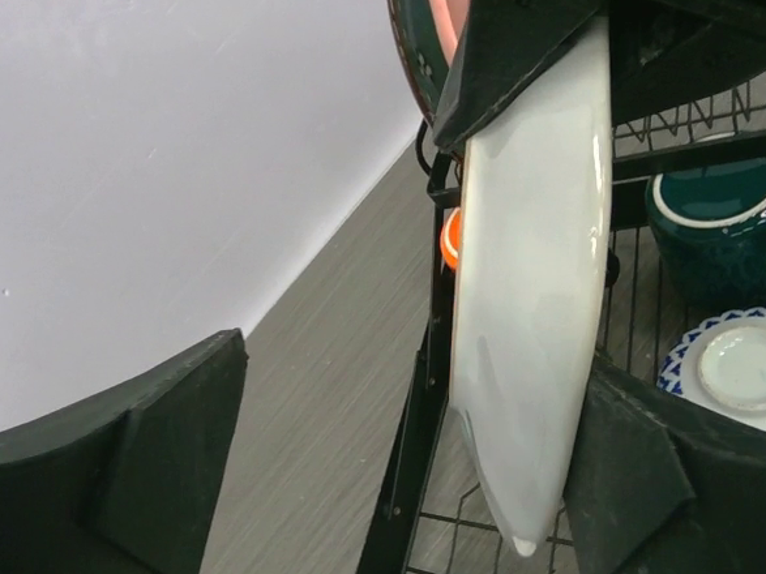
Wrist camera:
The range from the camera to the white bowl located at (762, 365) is 29 centimeters.
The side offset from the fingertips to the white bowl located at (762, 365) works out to 19 centimeters to the right.
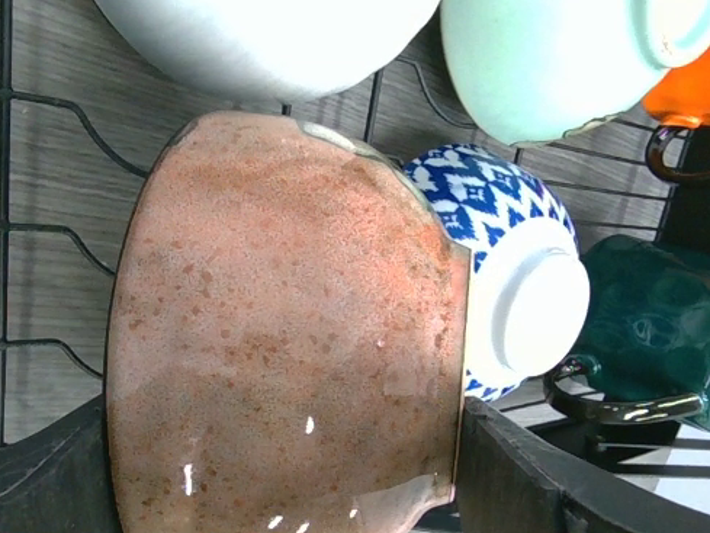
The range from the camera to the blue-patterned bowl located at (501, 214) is 23 centimeters.
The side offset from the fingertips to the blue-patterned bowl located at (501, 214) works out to 7 centimeters to the right.
